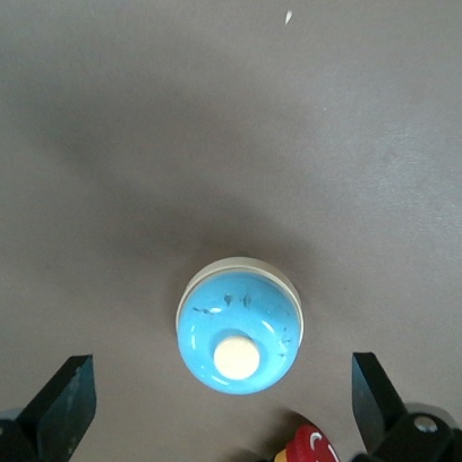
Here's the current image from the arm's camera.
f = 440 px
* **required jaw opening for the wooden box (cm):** Not in the image.
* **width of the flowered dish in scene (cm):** Can't see any flowered dish.
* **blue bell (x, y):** (x=239, y=325)
